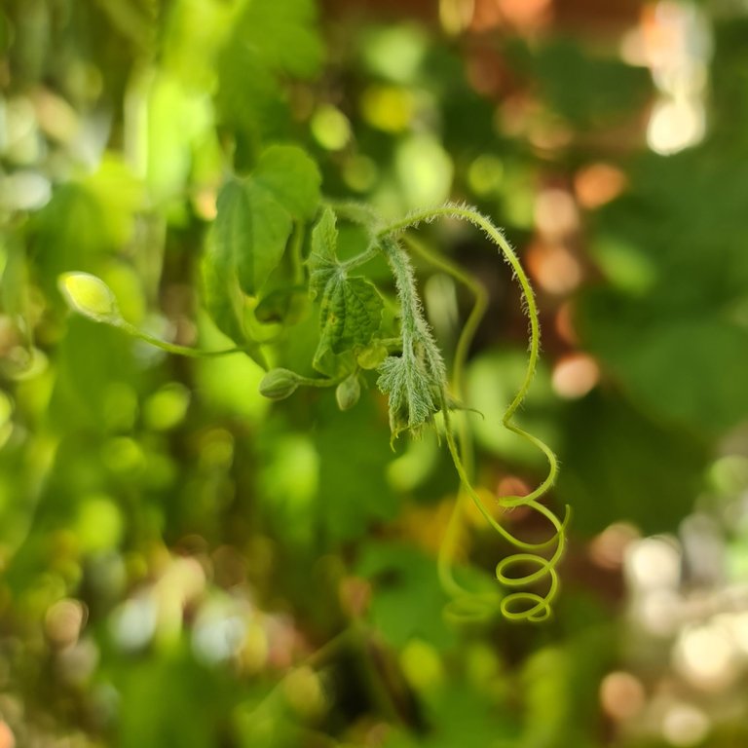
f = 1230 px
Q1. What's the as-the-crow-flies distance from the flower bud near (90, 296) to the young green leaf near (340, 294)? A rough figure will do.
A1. about 2 inches

